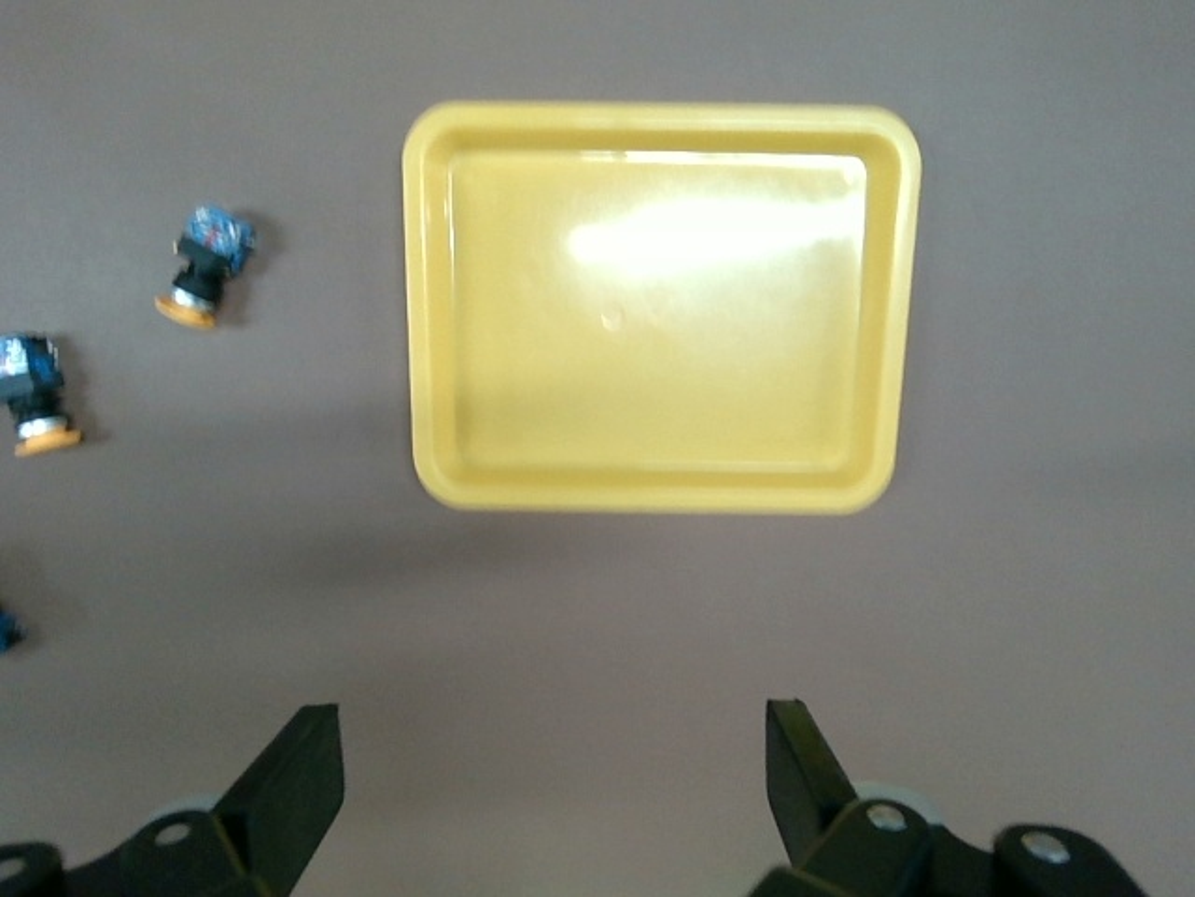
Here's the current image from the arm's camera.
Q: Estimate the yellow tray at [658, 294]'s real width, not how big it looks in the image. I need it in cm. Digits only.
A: 33.1
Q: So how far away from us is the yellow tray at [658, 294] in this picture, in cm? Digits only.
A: 50.0
